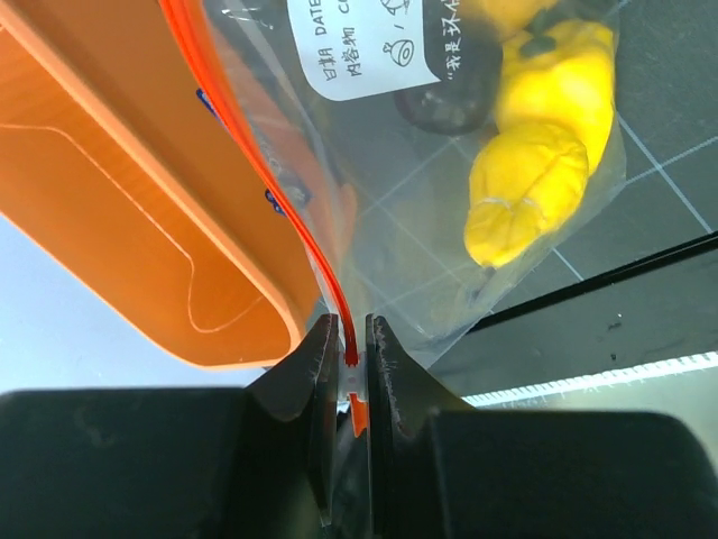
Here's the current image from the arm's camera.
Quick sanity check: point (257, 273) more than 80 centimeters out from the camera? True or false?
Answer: false
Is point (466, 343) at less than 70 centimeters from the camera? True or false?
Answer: true
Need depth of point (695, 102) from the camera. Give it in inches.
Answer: 11 inches
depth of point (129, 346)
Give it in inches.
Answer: 32 inches
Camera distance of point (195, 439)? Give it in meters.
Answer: 0.04 meters
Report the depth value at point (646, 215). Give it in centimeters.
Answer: 34 centimeters
